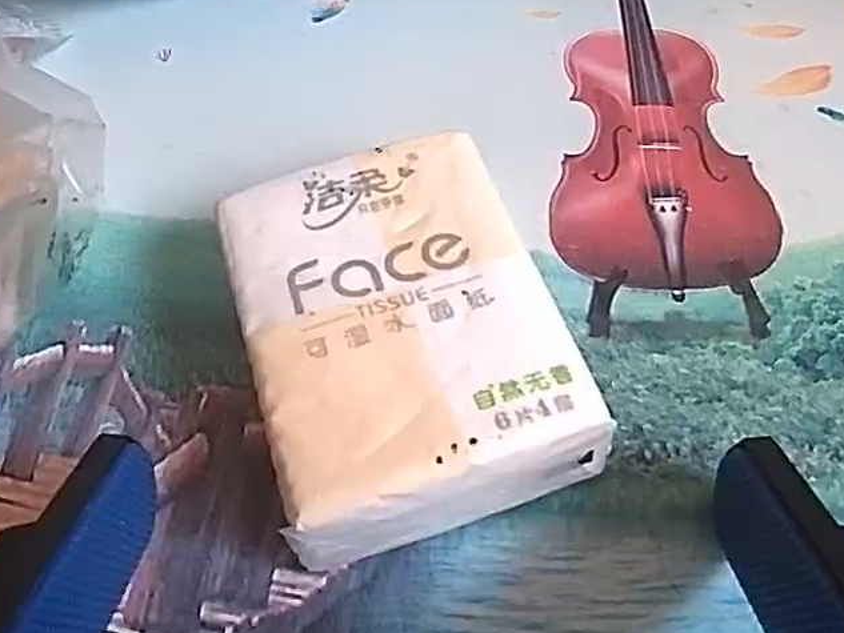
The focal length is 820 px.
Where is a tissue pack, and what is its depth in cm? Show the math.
Location: (411, 331)
Edges: (258, 390), (548, 290)
Apparent span = √((548 − 258)² + (390 − 290)²) = 307 px
True span ≈ 4.5 cm
Depth = focal length × true span ÷ apparent span = 820 × 4.5 ÷ 307 = 12.0 cm
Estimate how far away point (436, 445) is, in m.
0.106
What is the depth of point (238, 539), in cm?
12.2
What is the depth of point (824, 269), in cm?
14.4
